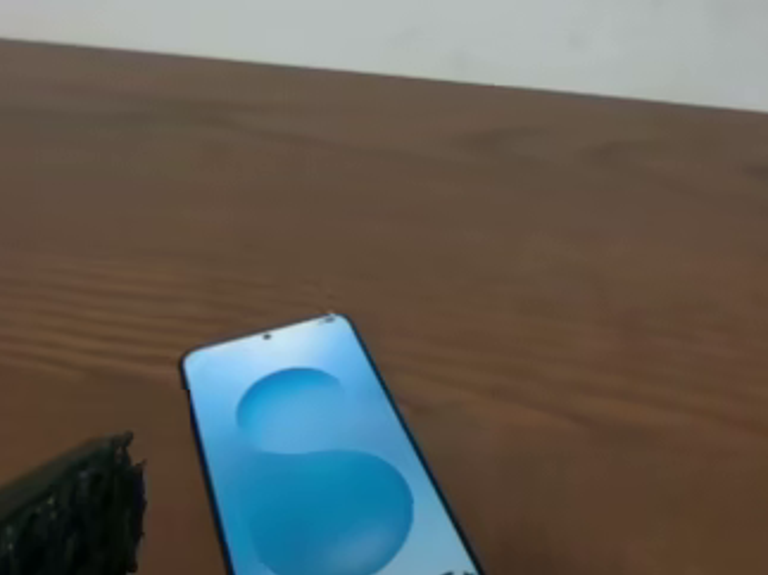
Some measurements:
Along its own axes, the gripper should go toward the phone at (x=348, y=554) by 5 cm to the left and 14 cm down.
